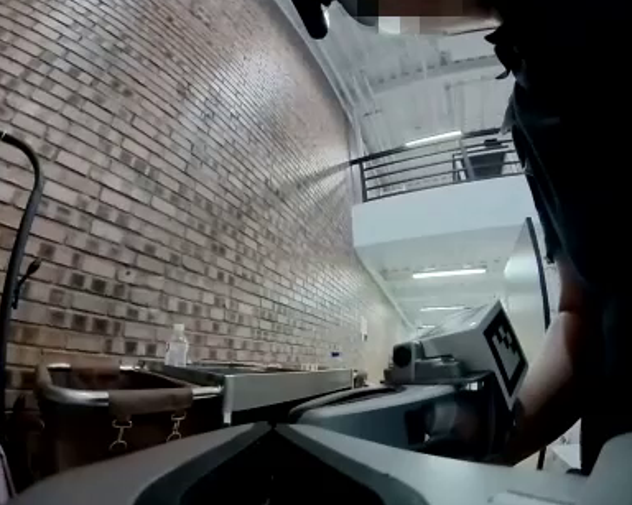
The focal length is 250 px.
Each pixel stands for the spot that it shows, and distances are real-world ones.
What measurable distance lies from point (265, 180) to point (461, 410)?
1.633 m

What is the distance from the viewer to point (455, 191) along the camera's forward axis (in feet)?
9.583

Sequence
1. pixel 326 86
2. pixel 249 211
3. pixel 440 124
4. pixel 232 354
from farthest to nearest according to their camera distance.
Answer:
pixel 440 124 > pixel 326 86 > pixel 249 211 > pixel 232 354

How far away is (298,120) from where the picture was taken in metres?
2.348

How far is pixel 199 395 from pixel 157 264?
0.606 meters

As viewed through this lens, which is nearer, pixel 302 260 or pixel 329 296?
pixel 302 260

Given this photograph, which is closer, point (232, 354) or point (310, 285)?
point (232, 354)

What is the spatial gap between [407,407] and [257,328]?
1234 mm

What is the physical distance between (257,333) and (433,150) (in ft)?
11.685

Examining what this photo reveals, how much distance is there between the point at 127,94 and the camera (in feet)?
2.563

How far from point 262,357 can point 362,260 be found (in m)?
2.596

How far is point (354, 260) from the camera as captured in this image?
3195mm

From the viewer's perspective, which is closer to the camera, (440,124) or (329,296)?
(329,296)

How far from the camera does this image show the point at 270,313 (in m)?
1.396

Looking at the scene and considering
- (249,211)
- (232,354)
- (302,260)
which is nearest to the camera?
(232,354)

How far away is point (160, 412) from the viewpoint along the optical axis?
299 mm

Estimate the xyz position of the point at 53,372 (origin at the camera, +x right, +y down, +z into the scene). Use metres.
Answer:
(-0.672, 0.279, 0.372)

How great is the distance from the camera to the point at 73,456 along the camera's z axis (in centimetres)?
18.1

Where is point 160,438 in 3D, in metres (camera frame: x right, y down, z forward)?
(-0.258, 0.310, 0.290)

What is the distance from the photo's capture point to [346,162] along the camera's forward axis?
12.069 ft

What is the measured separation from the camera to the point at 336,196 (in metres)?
2.904

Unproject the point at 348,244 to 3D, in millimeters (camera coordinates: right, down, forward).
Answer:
(383, -102, 3034)

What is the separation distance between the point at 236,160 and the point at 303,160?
0.992 metres
